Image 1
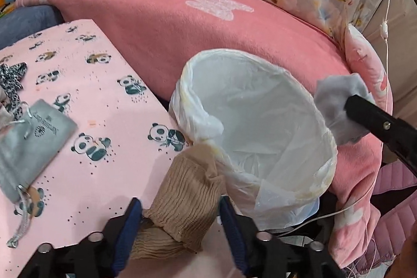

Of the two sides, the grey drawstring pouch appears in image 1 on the left.
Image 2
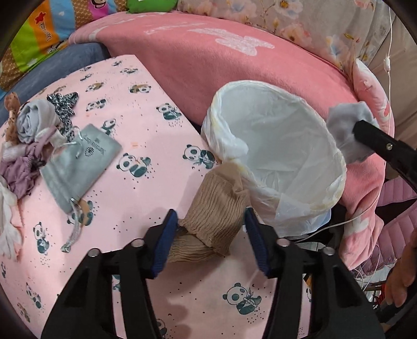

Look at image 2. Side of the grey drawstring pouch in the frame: left.
